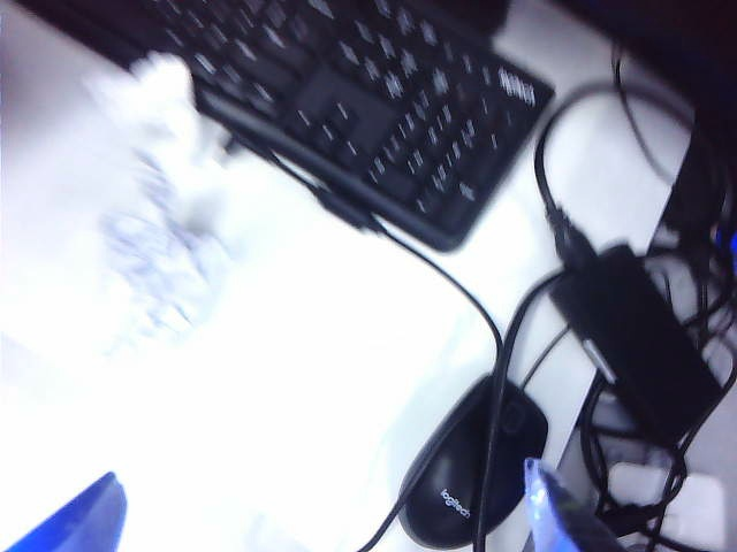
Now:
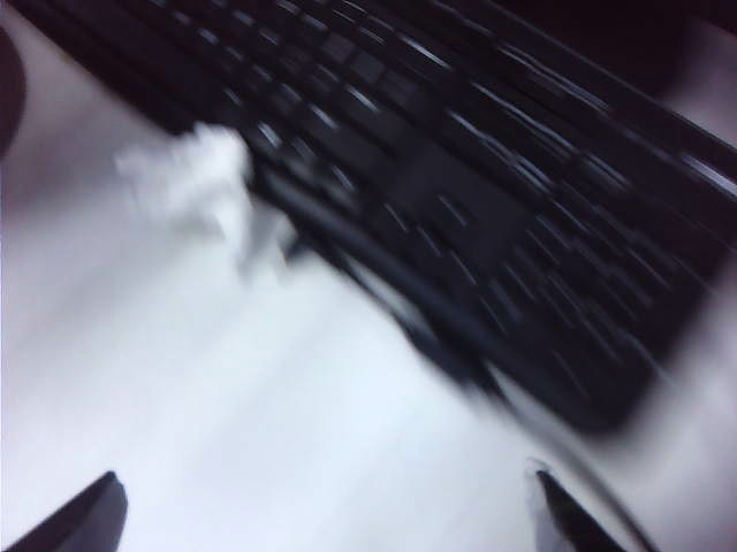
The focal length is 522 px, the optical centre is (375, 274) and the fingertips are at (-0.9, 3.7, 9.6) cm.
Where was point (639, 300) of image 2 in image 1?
[469, 165]
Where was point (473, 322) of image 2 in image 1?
[363, 186]
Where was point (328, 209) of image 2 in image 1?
[253, 115]
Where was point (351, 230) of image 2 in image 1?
[270, 128]
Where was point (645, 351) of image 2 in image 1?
[475, 197]
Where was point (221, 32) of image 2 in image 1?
out of view
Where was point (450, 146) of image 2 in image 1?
[338, 69]
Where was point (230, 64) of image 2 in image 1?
[171, 15]
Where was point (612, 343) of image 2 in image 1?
[454, 193]
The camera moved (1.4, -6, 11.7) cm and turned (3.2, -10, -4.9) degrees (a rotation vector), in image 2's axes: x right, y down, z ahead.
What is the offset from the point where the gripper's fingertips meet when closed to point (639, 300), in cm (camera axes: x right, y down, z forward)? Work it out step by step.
Match in image 1: (469, 165)
Lens distortion: small
With the camera's turn undone = (469, 165) rotated by (-3.2, 10, 4.9) degrees = (574, 203)
Disparity in y = 203 - 300 = -97 px
Pixels from centre = 203 - 274 = -71 px
Depth = (focal length * move down - pixels from centre * move ahead) / disparity = (522 * (-6) - (-71) * 11.7) / (-97) = (-3132 - (-830.7)) / (-97) = -2301.3 / (-97) = 23.7 cm
Right of the camera = (x - centre x) * depth / focal length = (639 - 375) * 23.7 / 522 = 12.0 cm
Down from the camera = (y - centre y) * depth / focal length = (300 - 274) * 23.7 / 522 = 1.2 cm
From the fingertips = (right, down, depth) - fingertips = (12.0, 1.2, 23.7) - (-0.9, 3.7, 9.6) = (12.9, -2.5, 14.1) cm
Is that point where the fingertips would close? no
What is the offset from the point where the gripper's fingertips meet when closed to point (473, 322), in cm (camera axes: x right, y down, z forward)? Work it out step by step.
Match in image 1: (363, 186)
Lens distortion: small
With the camera's turn undone = (363, 186) rotated by (-3.2, 10, 4.9) degrees = (461, 218)
Disparity in y = 218 - 322 = -104 px
Pixels from centre = 218 - 274 = -56 px
Depth = (focal length * move down - pixels from centre * move ahead) / disparity = (522 * (-6) - (-56) * 11.7) / (-104) = (-3132 - (-655.2)) / (-104) = -2476.8 / (-104) = 23.8 cm
Right of the camera = (x - centre x) * depth / focal length = (473 - 375) * 23.8 / 522 = 4.5 cm
Down from the camera = (y - centre y) * depth / focal length = (322 - 274) * 23.8 / 522 = 2.2 cm
From the fingertips = (right, down, depth) - fingertips = (4.5, 2.2, 23.8) - (-0.9, 3.7, 9.6) = (5.4, -1.5, 14.2) cm
Is that point where the fingertips would close? no
